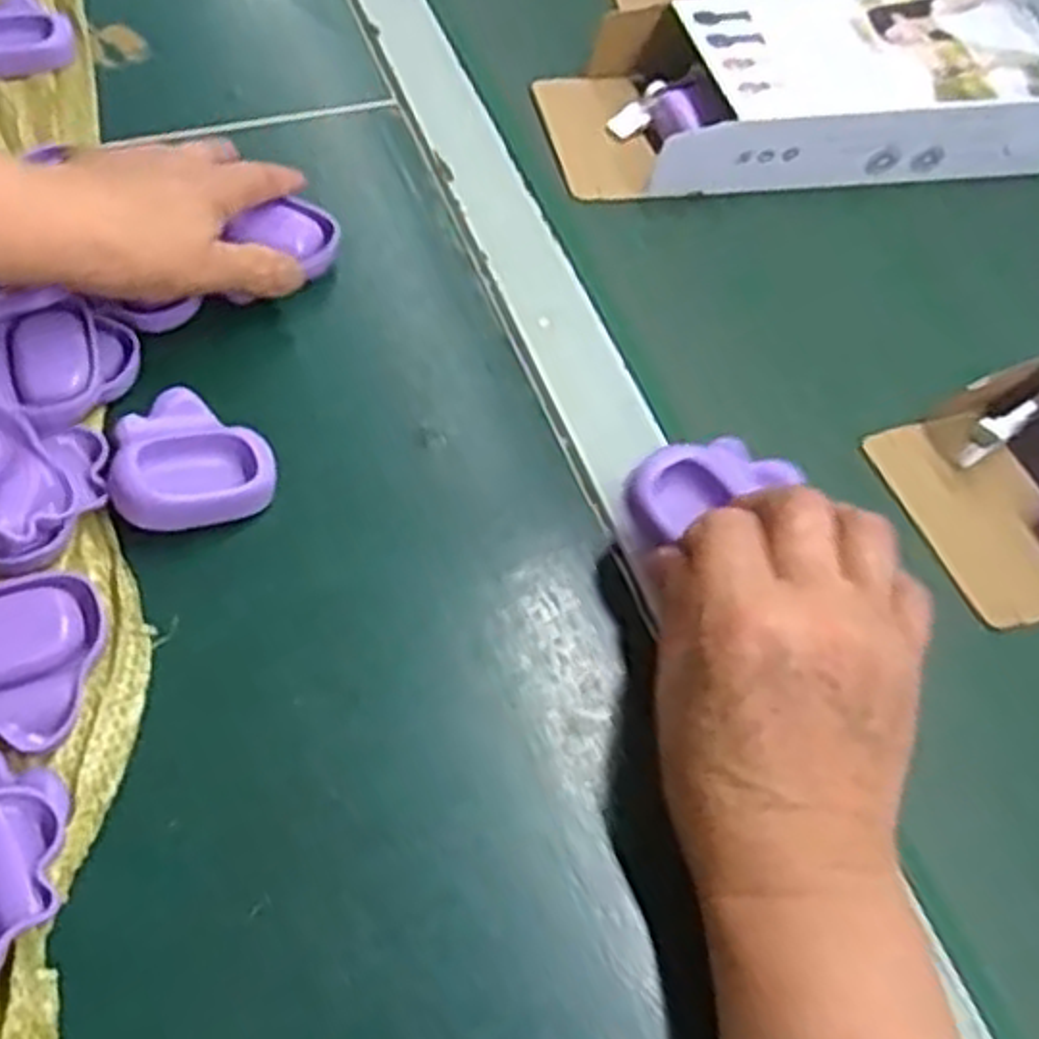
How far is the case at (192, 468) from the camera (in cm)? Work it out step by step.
Endpoints: (106, 473), (278, 473)
True size ≈ 6.8 cm
Size in the image = 278 - 106 = 172 px
Focal length ≈ 1120 px
Depth = focal length · true size / size in the image = 1120 · 6.8 / 172 = 44.3 cm
